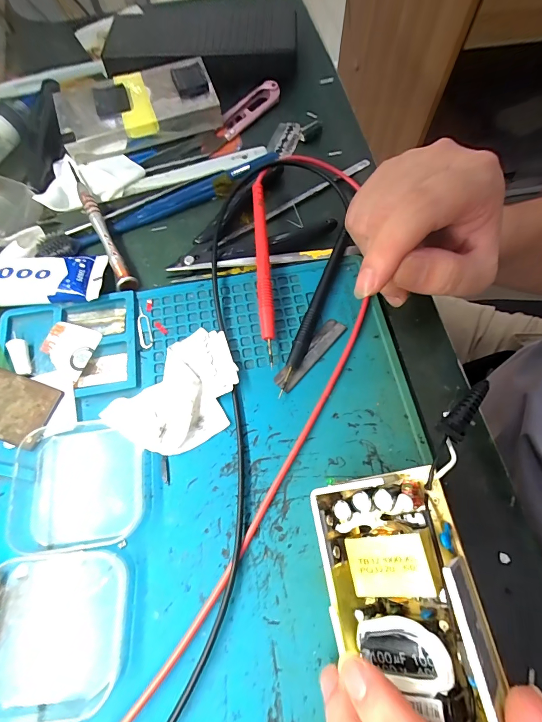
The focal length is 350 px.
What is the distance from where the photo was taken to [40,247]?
239 millimetres

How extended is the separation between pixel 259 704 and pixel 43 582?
4.67 inches

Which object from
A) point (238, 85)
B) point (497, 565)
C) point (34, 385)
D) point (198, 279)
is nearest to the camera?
point (497, 565)

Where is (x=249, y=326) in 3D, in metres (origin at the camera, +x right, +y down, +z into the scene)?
(-0.014, -0.022, 0.228)

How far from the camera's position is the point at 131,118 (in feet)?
0.896

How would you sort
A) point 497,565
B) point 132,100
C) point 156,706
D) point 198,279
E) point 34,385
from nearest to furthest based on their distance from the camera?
point 156,706
point 497,565
point 34,385
point 198,279
point 132,100

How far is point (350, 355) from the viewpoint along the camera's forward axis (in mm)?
216

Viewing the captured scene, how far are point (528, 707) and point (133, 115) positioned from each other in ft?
1.294

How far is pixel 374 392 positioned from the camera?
20.8 cm

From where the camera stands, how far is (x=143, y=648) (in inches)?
6.53

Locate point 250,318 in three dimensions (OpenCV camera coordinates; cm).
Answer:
(-1.3, -2.8, 23.0)

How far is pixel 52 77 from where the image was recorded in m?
0.310

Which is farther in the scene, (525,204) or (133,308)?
(525,204)

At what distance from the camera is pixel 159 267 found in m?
0.250

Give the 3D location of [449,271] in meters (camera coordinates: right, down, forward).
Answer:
(0.086, -0.043, 0.167)

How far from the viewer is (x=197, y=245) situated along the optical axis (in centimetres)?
24.9

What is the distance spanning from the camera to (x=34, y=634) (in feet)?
0.541

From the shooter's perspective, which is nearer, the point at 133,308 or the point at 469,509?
the point at 469,509

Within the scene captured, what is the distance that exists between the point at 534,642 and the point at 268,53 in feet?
1.432

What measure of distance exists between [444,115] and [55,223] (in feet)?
3.428

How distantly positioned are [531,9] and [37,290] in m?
0.774

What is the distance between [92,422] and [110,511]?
5.1 centimetres

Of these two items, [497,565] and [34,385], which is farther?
[34,385]
